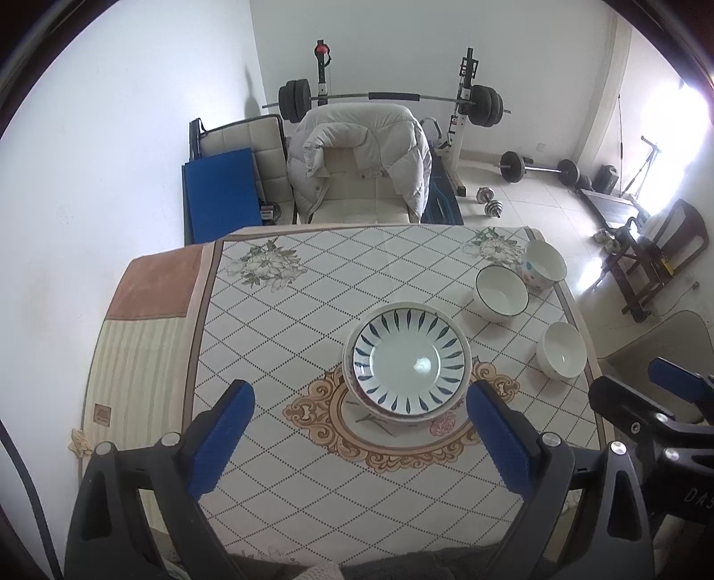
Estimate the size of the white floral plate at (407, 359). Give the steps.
Actual size ≈ 19.0 cm
Opposite edges: (362, 322), (455, 404)
Size in the image = √((455 - 362)² + (404 - 322)²) = 124 px
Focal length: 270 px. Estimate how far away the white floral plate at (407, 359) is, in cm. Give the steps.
Depth = focal length × actual size / size in the image = 270 × 19.0 / 124 = 41.4 cm
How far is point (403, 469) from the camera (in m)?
0.352
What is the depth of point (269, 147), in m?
0.931
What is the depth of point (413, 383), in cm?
40.2
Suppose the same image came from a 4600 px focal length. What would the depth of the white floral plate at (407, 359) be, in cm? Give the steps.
Depth = focal length × actual size / size in the image = 4600 × 19.0 / 124 = 704.8 cm
